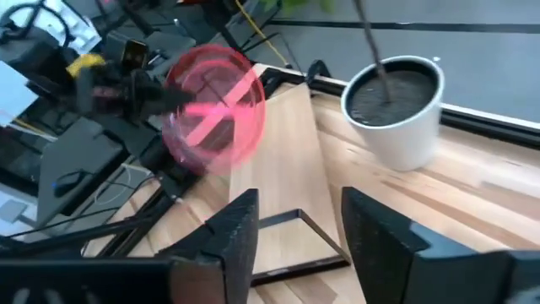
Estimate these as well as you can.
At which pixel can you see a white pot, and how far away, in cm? (401,110), 36.8 cm
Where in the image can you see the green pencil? I don't see the green pencil anywhere in the frame.
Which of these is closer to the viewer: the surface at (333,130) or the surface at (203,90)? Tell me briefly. Looks like the surface at (203,90).
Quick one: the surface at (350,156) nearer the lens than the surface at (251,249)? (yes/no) No.
